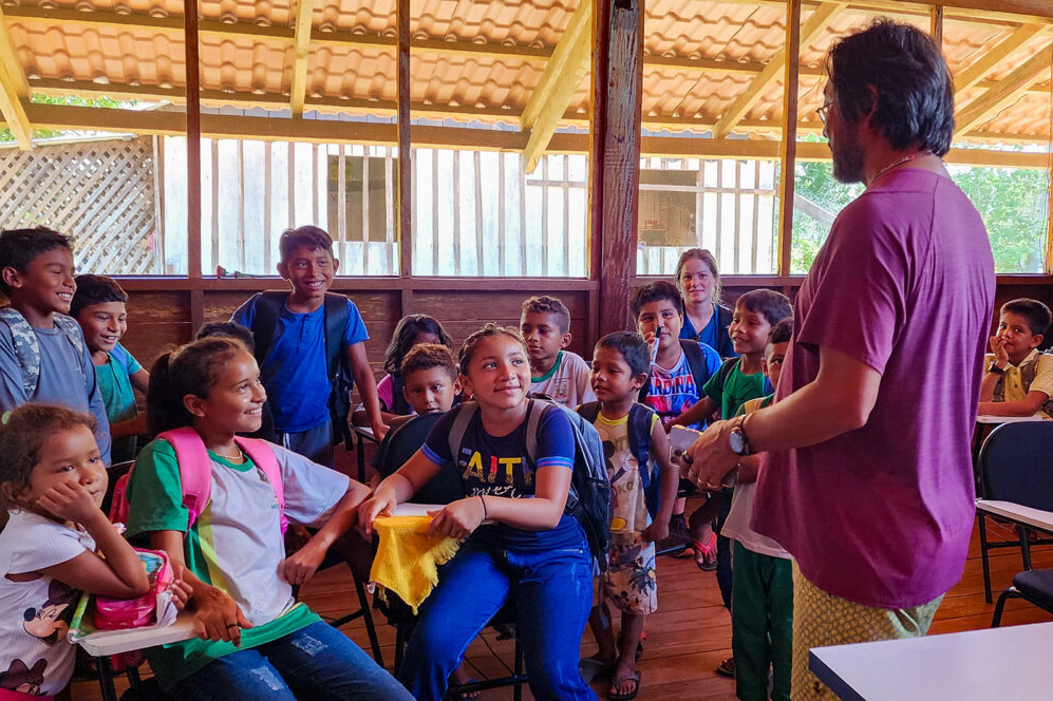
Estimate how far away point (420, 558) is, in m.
2.078
